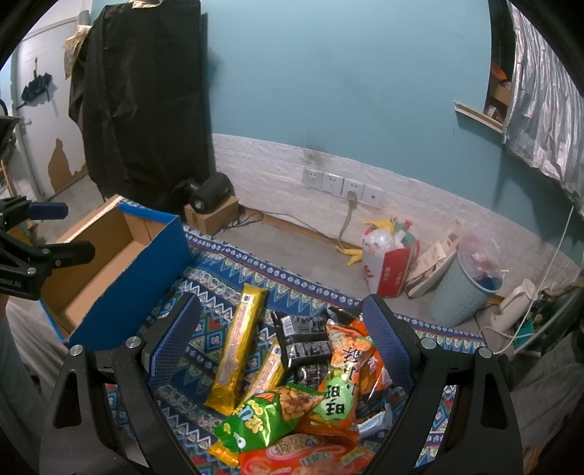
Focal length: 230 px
In this photo, of the point at (209, 161) and the point at (173, 378), the one closer to the camera is the point at (173, 378).
From where the picture was taken, the point at (310, 230) is about 106.5 cm away.
From the viewpoint of this photo, the point at (304, 429) is 19.7 cm away.
The point at (265, 164) sits 97.1 cm from the camera.
